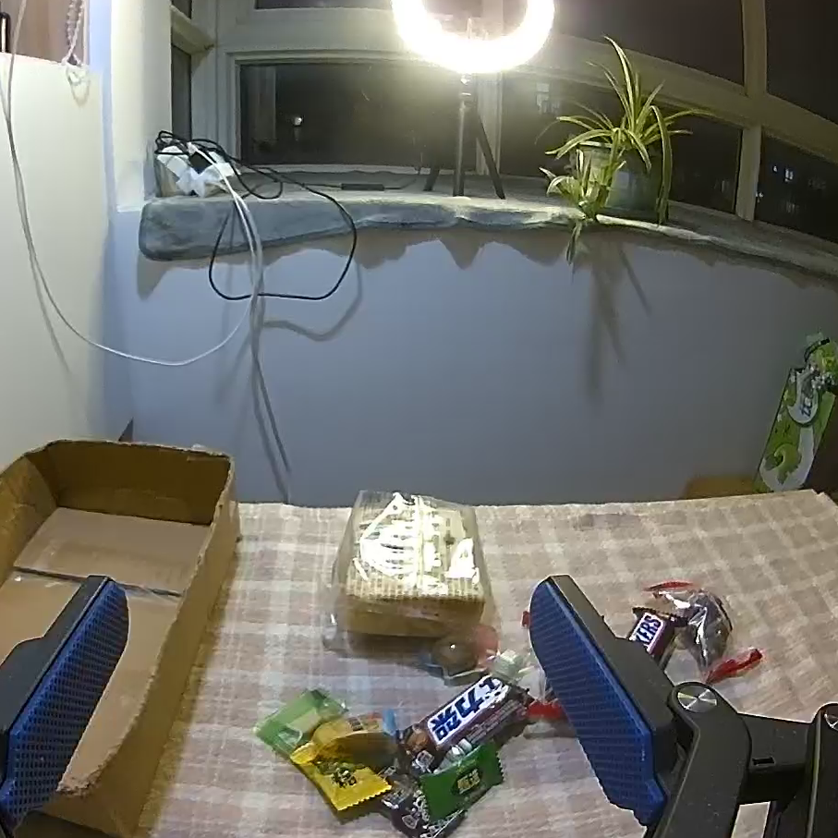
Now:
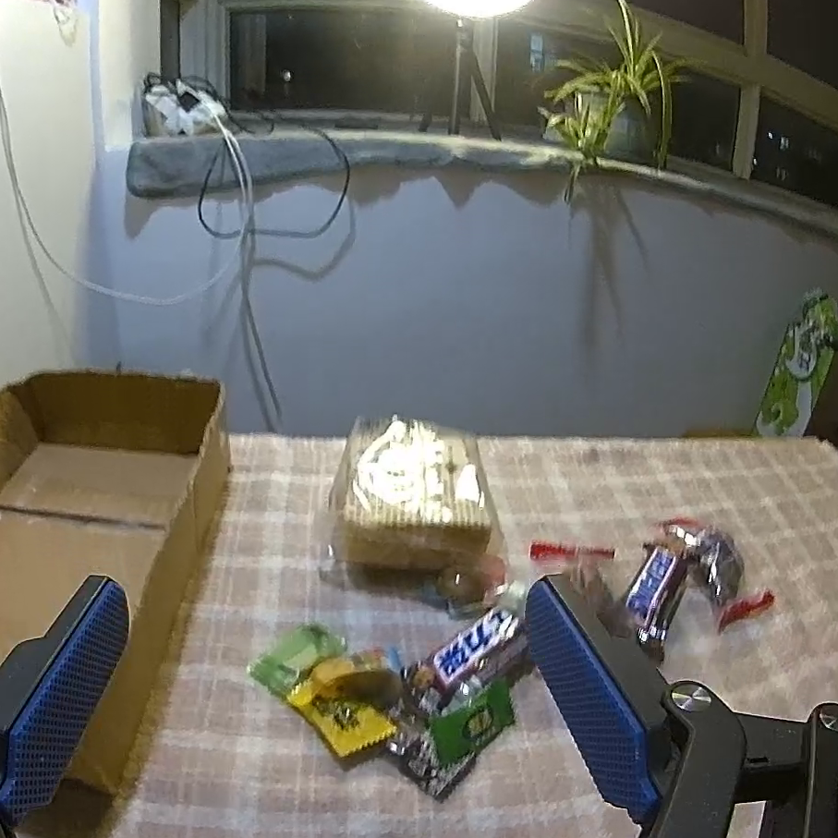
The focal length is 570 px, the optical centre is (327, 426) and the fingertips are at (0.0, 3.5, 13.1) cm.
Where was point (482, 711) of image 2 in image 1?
[471, 771]
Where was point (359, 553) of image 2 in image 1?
[360, 624]
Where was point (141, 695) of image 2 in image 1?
[155, 749]
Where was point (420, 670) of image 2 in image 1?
[415, 733]
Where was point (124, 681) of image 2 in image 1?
[139, 735]
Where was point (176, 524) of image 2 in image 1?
[189, 592]
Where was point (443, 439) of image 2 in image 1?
[442, 513]
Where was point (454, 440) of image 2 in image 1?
[451, 513]
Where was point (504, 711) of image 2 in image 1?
[493, 771]
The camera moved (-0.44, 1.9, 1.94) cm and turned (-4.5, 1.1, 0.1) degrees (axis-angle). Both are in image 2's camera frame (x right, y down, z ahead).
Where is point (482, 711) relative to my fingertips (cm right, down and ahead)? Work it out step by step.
Same point in image 1: (471, 771)
Lens distortion: too large to triangulate
Estimated depth ≈ 22.2 cm
Right of the camera ≈ 6.9 cm
Down from the camera ≈ 12.6 cm
Offset = (right, down, depth) - fingertips = (6.9, 12.6, 22.2) - (0.0, 3.5, 13.1) = (6.9, 9.1, 9.1) cm
Between the fingers? no
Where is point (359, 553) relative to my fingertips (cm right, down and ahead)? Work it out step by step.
Same point in image 1: (360, 624)
Lens distortion: too large to triangulate
Estimated depth ≈ 30.1 cm
Right of the camera ≈ 1.8 cm
Down from the camera ≈ 6.9 cm
Offset = (right, down, depth) - fingertips = (1.8, 6.9, 30.1) - (0.0, 3.5, 13.1) = (1.8, 3.4, 17.0) cm
Between the fingers? no
